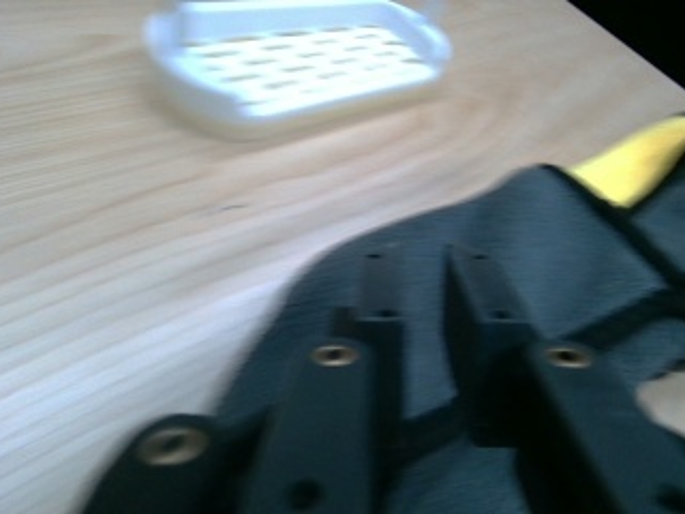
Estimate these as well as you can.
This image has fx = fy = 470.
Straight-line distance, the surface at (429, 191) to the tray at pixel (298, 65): 9.3 centimeters.
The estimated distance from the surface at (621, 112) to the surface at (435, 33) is 18.1 centimeters.
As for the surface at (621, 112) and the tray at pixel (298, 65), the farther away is the surface at (621, 112).
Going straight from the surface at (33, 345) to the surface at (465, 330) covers 12.6 centimeters.
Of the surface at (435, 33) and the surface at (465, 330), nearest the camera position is the surface at (465, 330).
